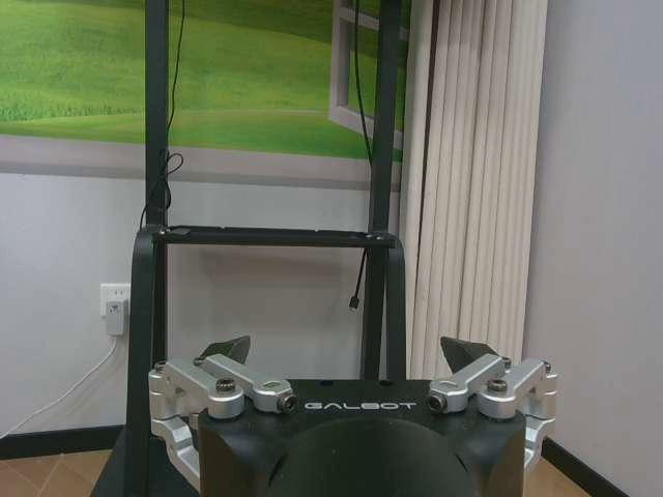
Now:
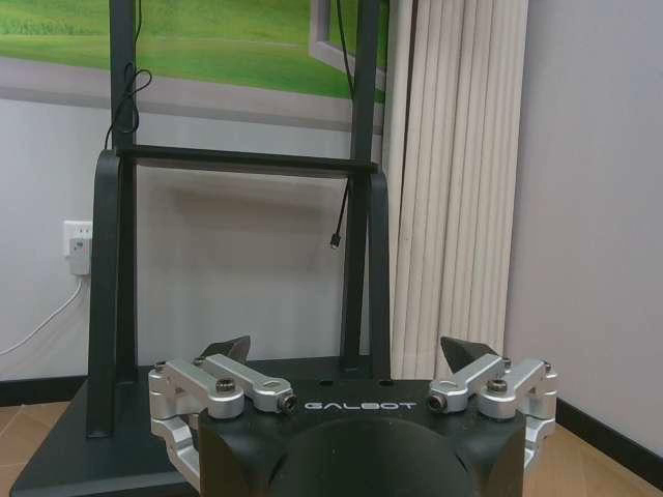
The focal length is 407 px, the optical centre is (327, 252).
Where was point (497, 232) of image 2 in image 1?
[513, 288]
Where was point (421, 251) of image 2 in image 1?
[437, 308]
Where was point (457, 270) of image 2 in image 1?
[473, 326]
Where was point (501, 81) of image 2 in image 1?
[516, 143]
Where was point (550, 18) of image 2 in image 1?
[564, 82]
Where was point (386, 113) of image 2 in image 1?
[404, 172]
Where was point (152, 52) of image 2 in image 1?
[183, 125]
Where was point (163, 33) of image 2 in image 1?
[192, 107]
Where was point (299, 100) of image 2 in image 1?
[320, 163]
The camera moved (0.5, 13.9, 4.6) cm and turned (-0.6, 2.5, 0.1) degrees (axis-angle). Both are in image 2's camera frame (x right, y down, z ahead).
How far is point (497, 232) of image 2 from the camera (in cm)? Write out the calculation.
Match in image 1: (513, 288)
Lens distortion: small
Corrected for the turn = (513, 288) rotated by (0.6, -2.5, -0.1) degrees = (492, 283)
Parallax in y = 283 - 232 = 51 px
Pixels from centre = 283 - 252 = 31 px
Depth = (focal length * move down - pixels from centre * move ahead) / parallax = (407 * 13.9 - 31 * 4.6) / 51 = (5657.3 - 142.6) / 51 = 5514.7 / 51 = 108.1 cm
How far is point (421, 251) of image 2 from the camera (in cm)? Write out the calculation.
Match in image 1: (437, 308)
Lens distortion: small
Corrected for the turn = (437, 308) rotated by (0.6, -2.5, -0.1) degrees = (418, 303)
Parallax in y = 303 - 251 = 52 px
Pixels from centre = 303 - 252 = 51 px
Depth = (focal length * move down - pixels from centre * move ahead) / parallax = (407 * 13.9 - 51 * 4.6) / 52 = (5657.3 - 234.6) / 52 = 5422.7 / 52 = 104.3 cm
